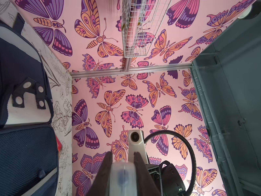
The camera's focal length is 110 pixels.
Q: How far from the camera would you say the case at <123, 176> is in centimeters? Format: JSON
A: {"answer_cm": 7.1}
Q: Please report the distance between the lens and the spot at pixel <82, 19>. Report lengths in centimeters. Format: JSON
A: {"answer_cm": 42.3}
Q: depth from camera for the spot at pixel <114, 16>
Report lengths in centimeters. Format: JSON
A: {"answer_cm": 44.1}
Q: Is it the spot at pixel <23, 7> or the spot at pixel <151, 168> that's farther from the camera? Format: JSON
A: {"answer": "spot at pixel <23, 7>"}
